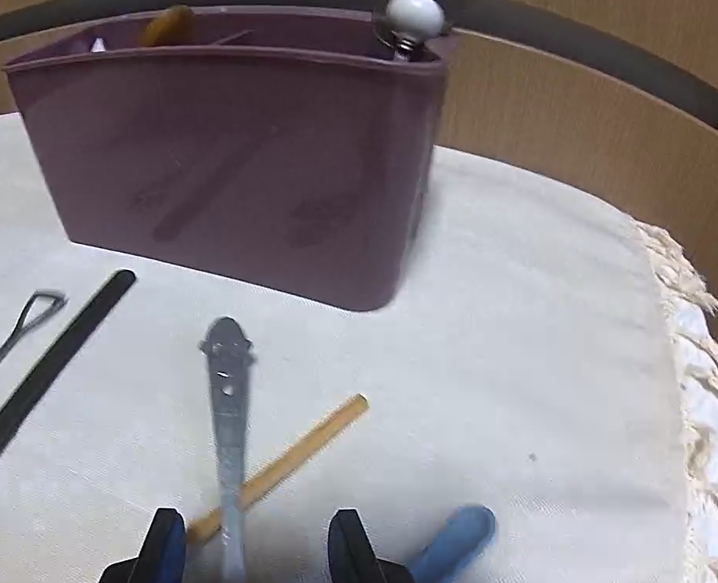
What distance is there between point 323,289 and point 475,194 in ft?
0.462

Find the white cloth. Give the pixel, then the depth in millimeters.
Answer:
[531,368], 188 millimeters

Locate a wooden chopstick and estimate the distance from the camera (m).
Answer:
[281, 467], 0.144 m

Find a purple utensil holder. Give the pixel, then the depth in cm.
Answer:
(234,156), 16.6 cm

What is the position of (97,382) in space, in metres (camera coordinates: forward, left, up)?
(0.160, 0.098, -0.032)

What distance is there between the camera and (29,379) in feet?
0.508

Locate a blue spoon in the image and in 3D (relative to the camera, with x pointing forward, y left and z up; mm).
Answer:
(446, 541), at (129, -29, -72)

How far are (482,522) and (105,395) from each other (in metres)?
0.139

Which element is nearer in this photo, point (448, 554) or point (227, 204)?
point (448, 554)

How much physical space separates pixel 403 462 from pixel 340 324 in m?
0.065

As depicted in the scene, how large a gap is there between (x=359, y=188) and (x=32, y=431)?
0.479ft

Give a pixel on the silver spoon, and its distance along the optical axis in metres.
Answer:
(231, 431), 0.152 metres

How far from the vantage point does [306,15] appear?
0.195 m

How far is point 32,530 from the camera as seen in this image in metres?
0.113

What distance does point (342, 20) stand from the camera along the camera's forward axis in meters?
0.193

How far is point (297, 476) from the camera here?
0.142m

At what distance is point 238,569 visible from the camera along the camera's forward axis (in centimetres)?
11.7

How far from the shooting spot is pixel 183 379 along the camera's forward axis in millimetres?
166

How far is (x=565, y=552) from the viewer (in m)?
0.130

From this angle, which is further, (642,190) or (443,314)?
(642,190)

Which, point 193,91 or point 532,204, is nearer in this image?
point 193,91

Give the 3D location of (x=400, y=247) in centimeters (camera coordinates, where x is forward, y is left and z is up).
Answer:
(18.7, -1.6, 1.7)
